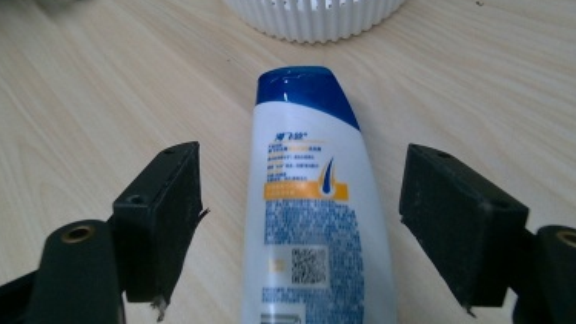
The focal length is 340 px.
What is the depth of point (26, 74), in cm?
25.6
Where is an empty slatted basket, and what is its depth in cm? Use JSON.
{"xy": [312, 2], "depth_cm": 18.5}
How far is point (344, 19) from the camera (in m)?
0.196
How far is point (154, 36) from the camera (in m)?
0.250
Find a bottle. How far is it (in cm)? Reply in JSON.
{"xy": [312, 209], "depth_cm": 13.3}
